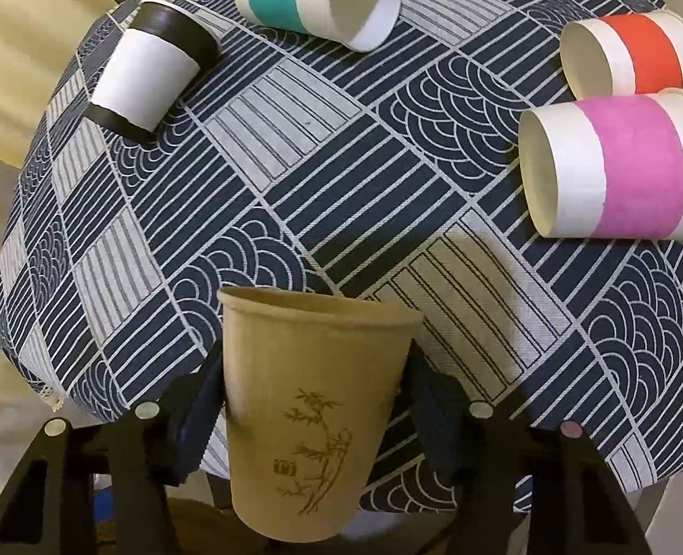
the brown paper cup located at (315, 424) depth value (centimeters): 8
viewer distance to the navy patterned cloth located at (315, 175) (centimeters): 17
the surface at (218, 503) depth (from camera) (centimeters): 51
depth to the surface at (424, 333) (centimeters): 14
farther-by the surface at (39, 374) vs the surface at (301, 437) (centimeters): 12
